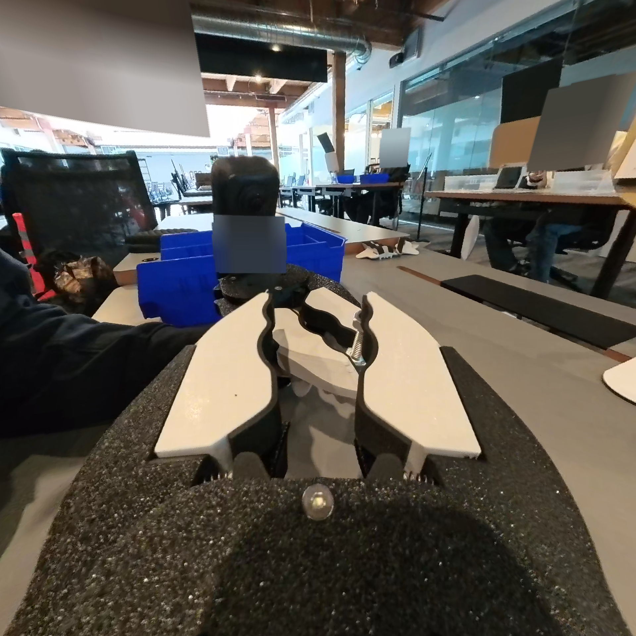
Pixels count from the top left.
Input: what is distance of the black mat @ [537, 309] to the camera
Output: ~0.40 metres
Input: Is distance camera to the spot at pixel [366, 2] smaller than 2 metres?
Output: no
Input: Compute the depth of the spot at pixel [542, 53] in camera coordinates.
Output: ~3.21 metres
Input: Checking: how far is the spot at pixel [389, 55] from my camera right now?
Output: ~4.85 metres
Input: Guess how far the spot at pixel [594, 513] is from the lens.
Output: ~0.16 metres
Input: What's the range from the camera to the spot at pixel [402, 39]?
Output: ~4.45 metres
Input: At what distance from the camera does the spot at pixel [5, 493] appear?
Output: ~0.18 metres
Input: Compute the norm of the vector from the black mat @ [537, 309] to the spot at pixel [588, 271].
Output: ~3.03 metres
